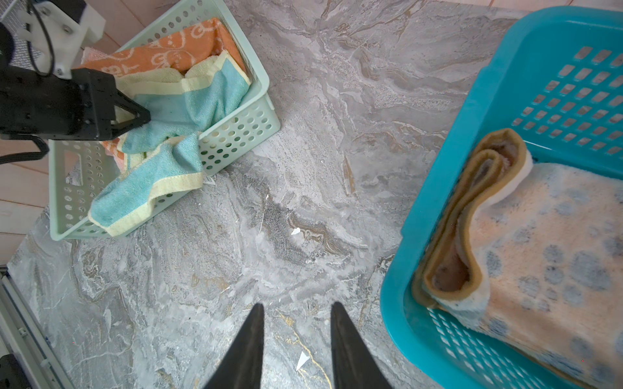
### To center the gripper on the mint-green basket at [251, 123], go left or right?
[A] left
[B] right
[A] left

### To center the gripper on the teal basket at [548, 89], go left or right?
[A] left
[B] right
[B] right

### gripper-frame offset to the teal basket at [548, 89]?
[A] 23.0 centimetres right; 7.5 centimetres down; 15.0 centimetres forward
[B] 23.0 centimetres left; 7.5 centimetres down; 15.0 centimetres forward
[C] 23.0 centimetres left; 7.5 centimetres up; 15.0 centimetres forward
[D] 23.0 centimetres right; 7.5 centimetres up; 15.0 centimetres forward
[D] 23.0 centimetres right; 7.5 centimetres up; 15.0 centimetres forward

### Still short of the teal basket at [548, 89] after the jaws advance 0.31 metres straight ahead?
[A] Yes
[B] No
[B] No

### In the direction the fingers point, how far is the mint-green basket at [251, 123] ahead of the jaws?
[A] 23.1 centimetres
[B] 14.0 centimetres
[A] 23.1 centimetres

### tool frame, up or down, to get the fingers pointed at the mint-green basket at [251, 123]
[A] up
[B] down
[A] up

